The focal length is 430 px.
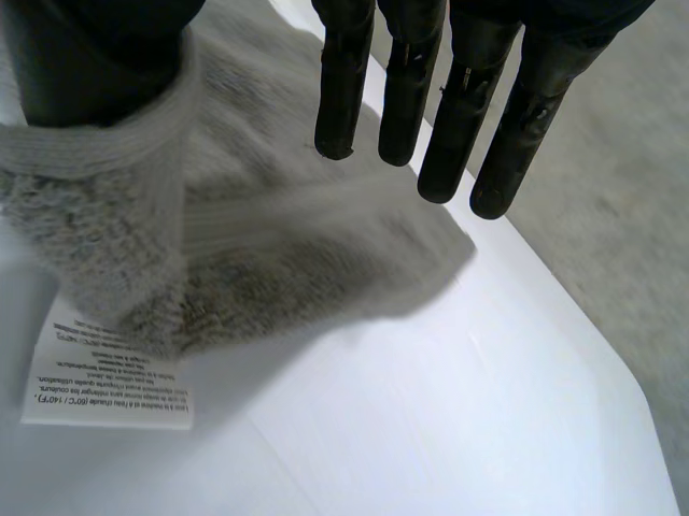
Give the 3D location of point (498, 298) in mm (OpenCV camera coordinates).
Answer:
(146, 41, 391)

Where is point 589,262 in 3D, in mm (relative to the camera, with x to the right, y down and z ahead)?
(341, 11, 577)

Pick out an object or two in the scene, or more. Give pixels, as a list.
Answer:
- towel [268, 247]
- white care label [108, 371]

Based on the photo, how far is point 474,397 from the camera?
0.846ft

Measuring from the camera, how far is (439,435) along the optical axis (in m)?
0.217

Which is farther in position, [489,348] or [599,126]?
[599,126]

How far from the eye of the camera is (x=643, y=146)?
0.513 m

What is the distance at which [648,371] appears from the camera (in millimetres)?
581

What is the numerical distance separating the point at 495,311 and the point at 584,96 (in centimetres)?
34.1

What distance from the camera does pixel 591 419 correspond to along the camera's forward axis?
1.251 ft

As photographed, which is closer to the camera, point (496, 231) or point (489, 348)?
point (489, 348)

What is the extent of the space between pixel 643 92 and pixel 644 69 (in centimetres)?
2.6

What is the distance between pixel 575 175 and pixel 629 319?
21.2cm

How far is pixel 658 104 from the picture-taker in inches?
19.51

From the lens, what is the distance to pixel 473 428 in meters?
0.240

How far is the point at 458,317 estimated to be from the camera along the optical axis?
308 millimetres

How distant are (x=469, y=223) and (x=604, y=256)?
9.43 inches
